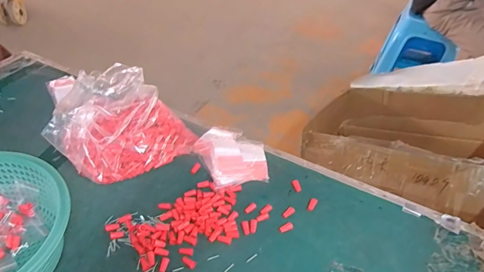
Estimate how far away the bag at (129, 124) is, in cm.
70.2
